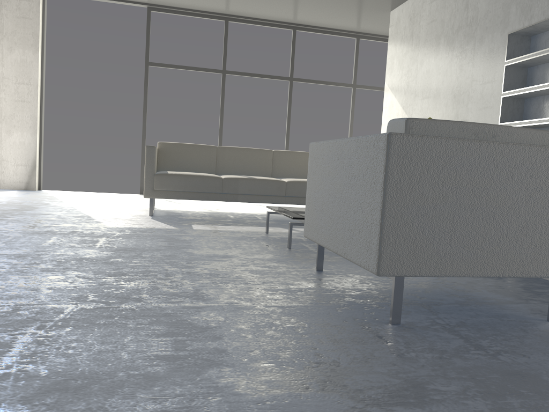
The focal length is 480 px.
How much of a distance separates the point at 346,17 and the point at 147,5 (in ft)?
8.54

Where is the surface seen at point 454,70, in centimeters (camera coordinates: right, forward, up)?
(172, 455, 130)

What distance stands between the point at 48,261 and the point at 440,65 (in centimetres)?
415

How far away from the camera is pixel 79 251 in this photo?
7.62 ft

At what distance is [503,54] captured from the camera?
3.89 metres

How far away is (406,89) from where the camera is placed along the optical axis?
5.45m

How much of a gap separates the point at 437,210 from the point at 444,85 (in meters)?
3.64

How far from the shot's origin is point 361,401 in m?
0.98

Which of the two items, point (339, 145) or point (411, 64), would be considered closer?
point (339, 145)

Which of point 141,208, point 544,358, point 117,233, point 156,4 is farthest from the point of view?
point 156,4

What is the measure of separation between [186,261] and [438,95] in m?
3.55

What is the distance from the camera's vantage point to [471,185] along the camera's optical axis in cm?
149

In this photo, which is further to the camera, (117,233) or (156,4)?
(156,4)

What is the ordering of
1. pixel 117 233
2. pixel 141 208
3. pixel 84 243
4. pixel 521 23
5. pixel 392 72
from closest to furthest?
pixel 84 243 → pixel 117 233 → pixel 521 23 → pixel 141 208 → pixel 392 72

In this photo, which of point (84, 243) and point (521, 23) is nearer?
point (84, 243)

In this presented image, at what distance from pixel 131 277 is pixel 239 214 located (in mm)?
2714

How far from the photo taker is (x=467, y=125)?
1.54m

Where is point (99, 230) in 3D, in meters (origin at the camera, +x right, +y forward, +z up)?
(-1.11, 3.03, -0.16)

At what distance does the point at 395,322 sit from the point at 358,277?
2.16 ft

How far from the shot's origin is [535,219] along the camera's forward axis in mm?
1556

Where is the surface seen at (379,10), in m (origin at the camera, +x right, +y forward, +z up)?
(1.31, 5.90, 2.43)

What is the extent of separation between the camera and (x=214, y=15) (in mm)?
6417

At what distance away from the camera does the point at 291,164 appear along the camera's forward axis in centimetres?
485
